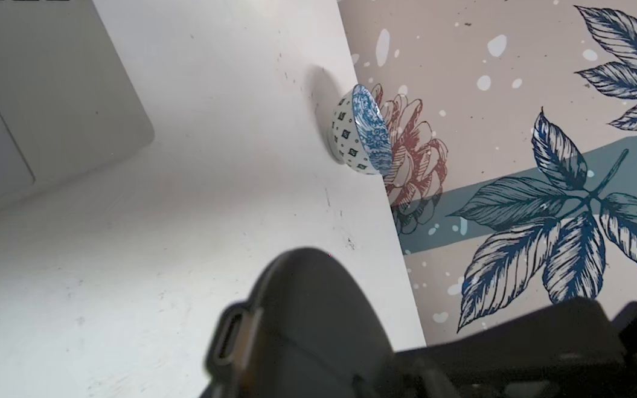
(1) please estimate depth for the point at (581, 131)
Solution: around 24.2in
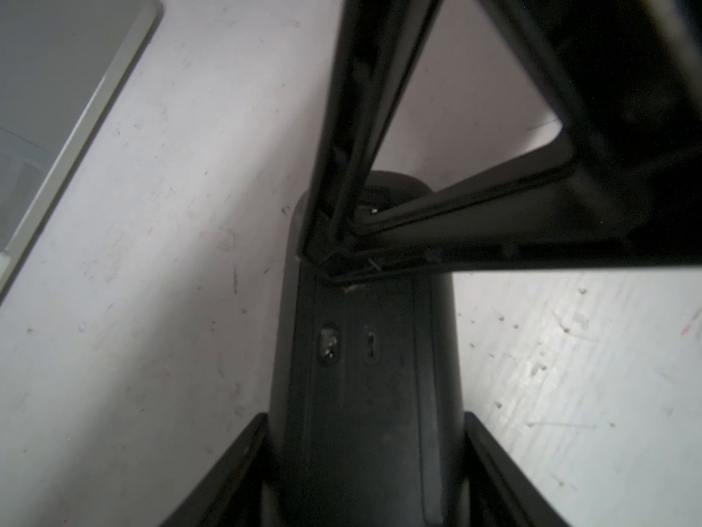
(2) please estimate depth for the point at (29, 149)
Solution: around 5.5in
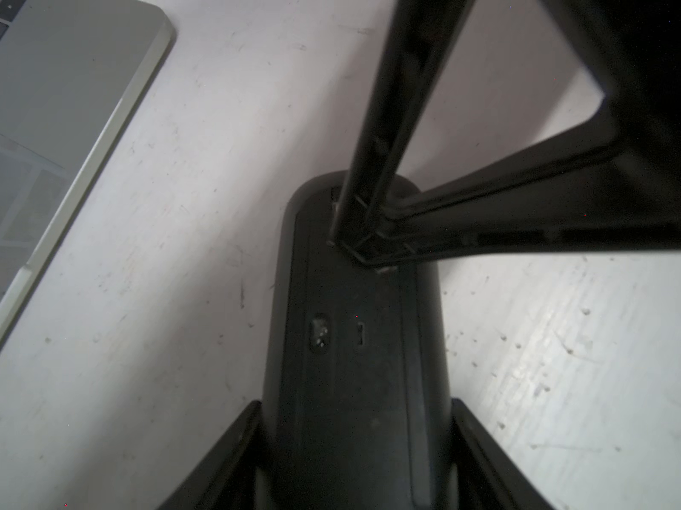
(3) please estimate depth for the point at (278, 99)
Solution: around 5.1in
